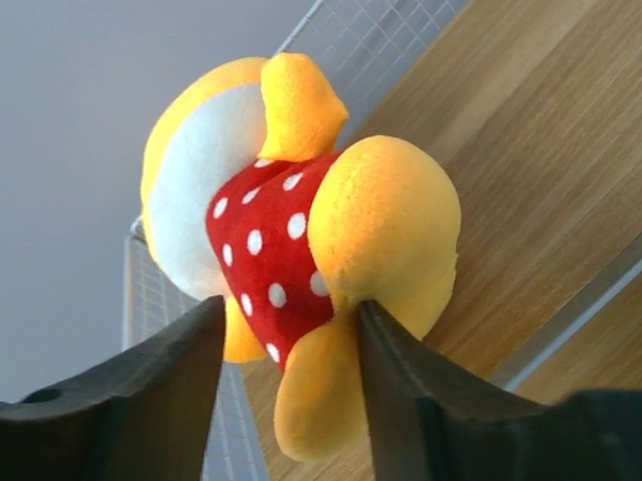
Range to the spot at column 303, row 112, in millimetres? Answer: 168 millimetres
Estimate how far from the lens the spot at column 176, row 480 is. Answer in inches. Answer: 3.8 inches
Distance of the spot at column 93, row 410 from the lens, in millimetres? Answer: 62 millimetres
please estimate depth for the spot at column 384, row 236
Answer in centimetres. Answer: 13.3 centimetres
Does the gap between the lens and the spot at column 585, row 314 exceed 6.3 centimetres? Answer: yes
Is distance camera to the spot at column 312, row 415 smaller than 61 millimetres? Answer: no
